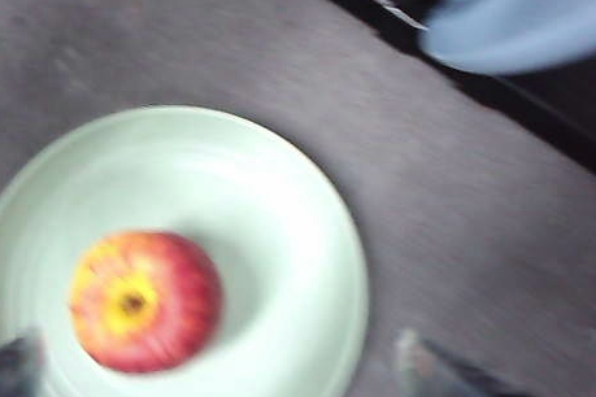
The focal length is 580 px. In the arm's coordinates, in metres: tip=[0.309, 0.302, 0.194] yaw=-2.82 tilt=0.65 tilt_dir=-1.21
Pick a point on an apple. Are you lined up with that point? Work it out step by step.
Apple: pixel (144, 301)
Going straight down, the gripper lands at: (229, 379)
Error right in the image ≈ -0.036 m
Error up in the image ≈ 0.029 m
Image right, in the arm's axes = (cos(yaw), sin(yaw)) = (cos(-2.82), sin(-2.82)) = (-0.949, -0.316)
Image up, in the arm's axes = (-sin(yaw), cos(yaw)) = (0.316, -0.949)
Move = error right * image right + error up * image up = -0.036 * (-0.949, -0.316) + 0.029 * (0.316, -0.949) = (0.043, -0.016) m
New position = tip + move = (0.309, 0.302) + (0.043, -0.016) = (0.352, 0.286) m
Distance to move = sqrt(0.043^2 + (-0.016)^2) = 0.046 m
Lined up (within 0.02 m)? 0.046 >= 0.02, so no
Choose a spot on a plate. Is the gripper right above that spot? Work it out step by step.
Plate: pixel (278, 236)
Going straight down, the gripper lands at: (229, 379)
Error right in the image ≈ 0.025 m
Error up in the image ≈ 0.074 m
Image right, in the arm's axes = (cos(yaw), sin(yaw)) = (cos(-2.82), sin(-2.82)) = (-0.949, -0.316)
Image up, in the arm's axes = (-sin(yaw), cos(yaw)) = (0.316, -0.949)
Move = error right * image right + error up * image up = 0.025 * (-0.949, -0.316) + 0.074 * (0.316, -0.949) = (0.000, -0.078) m
New position = tip + move = (0.309, 0.302) + (0.000, -0.078) = (0.309, 0.224) m
Distance to move = sqrt(0.000^2 + (-0.078)^2) = 0.078 m
Lined up (within 0.02 m)? 0.078 >= 0.02, so no
